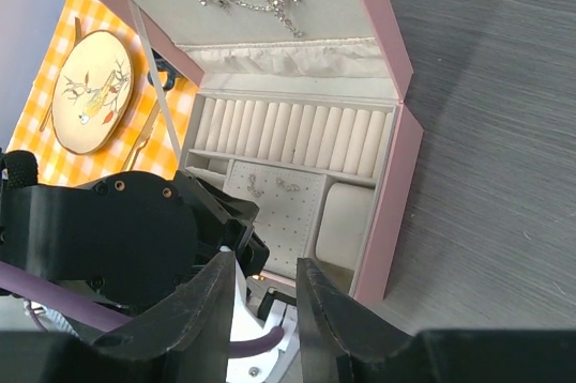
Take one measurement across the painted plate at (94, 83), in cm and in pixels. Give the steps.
Actual span ≈ 19.2 cm
Edge pixels: (64, 146), (118, 39)
Span in pixels = √((118 - 64)² + (146 - 39)²) = 120 px
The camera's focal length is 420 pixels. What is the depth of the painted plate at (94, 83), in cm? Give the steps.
Distance = focal length × actual span / span in pixels = 420 × 19.2 / 120 = 67.2 cm
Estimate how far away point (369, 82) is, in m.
0.350
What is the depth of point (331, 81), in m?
0.371
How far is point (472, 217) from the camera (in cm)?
37.2
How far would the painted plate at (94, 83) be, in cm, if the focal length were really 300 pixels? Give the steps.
Distance = focal length × actual span / span in pixels = 300 × 19.2 / 120 = 48.0 cm
